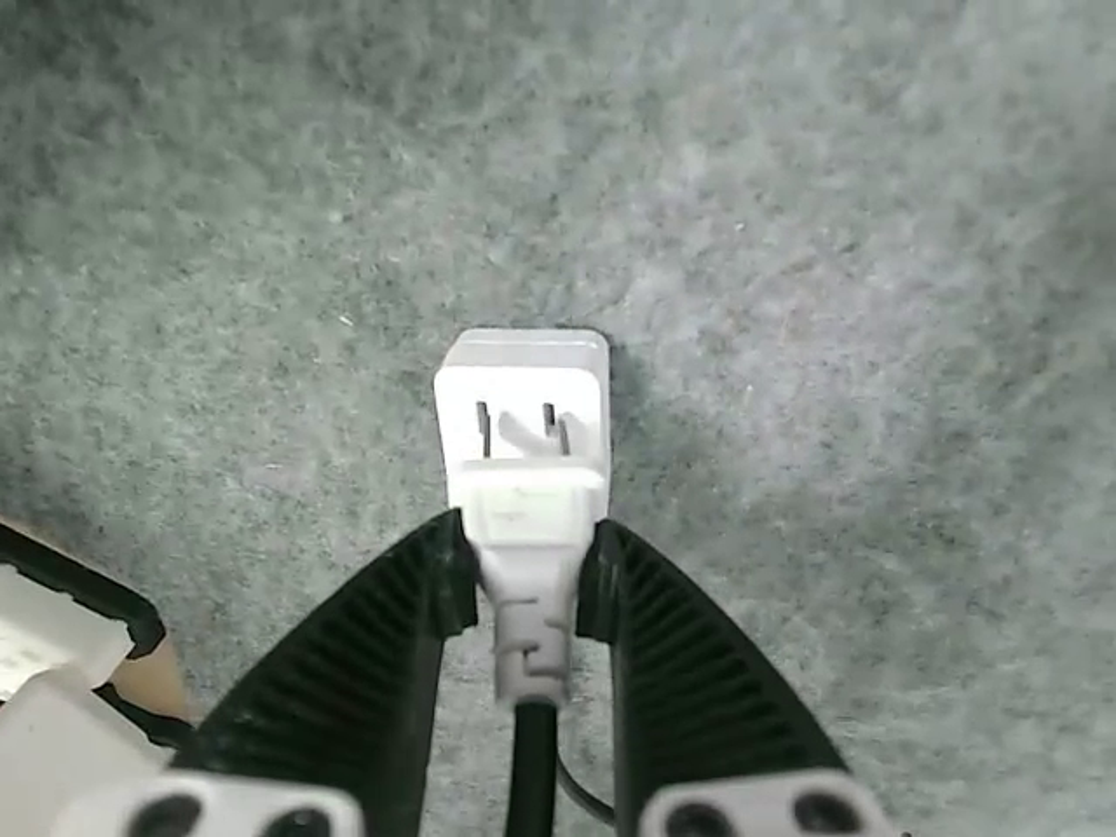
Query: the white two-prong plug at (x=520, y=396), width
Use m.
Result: 0.021 metres.
